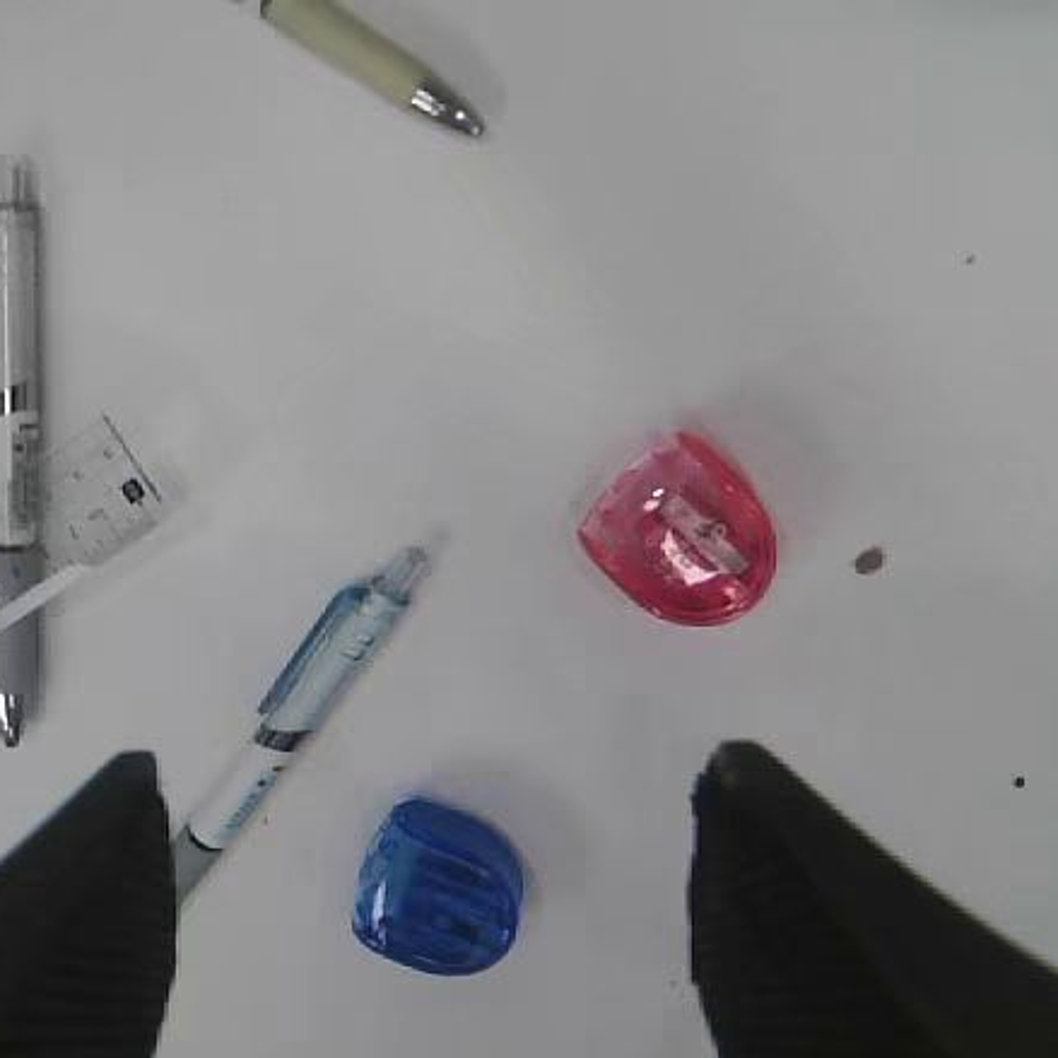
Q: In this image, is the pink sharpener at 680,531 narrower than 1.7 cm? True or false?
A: false
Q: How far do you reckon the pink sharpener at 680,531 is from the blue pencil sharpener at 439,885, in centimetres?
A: 10.5
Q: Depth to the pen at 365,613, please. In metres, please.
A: 0.287
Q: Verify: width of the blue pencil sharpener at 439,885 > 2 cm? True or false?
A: true
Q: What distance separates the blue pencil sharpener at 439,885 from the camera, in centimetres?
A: 29.0
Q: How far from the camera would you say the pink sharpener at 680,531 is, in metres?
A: 0.265
